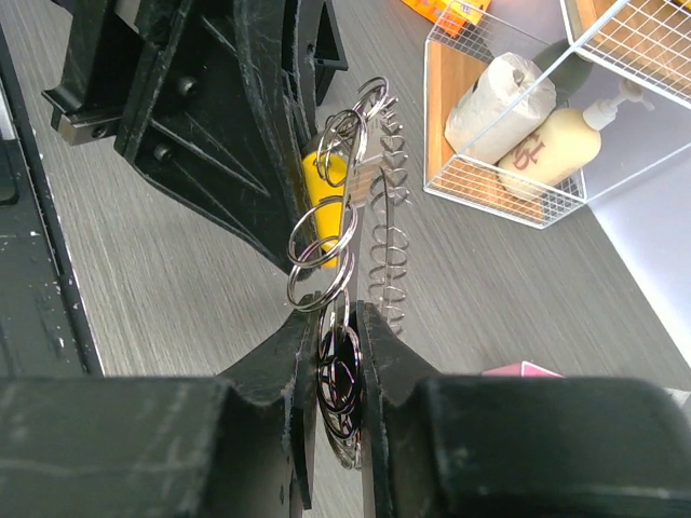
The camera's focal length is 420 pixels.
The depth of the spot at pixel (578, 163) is 52.1 centimeters.
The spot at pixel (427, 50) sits 66.9 centimeters from the camera.
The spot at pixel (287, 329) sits 11.1 centimeters from the camera.
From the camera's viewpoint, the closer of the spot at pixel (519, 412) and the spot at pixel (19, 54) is the spot at pixel (519, 412).
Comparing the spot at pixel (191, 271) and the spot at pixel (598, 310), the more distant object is the spot at pixel (598, 310).
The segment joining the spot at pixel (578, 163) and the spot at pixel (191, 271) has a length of 47.1 centimeters.
